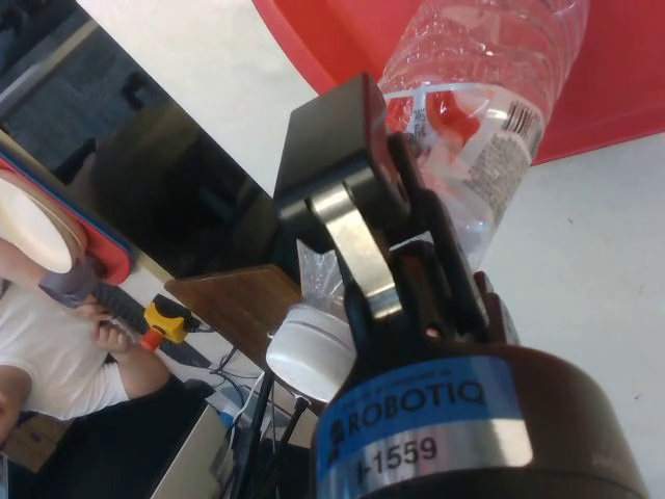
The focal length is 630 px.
Out of the surface at <614, 157> and the person at <48, 352>, the one further from the camera is the person at <48, 352>.
The image puts the surface at <198, 185> at a depth of 1.71 m.
In this photo, of the surface at <231, 413> and the surface at <70, 286>, the more distant one is the surface at <231, 413>.
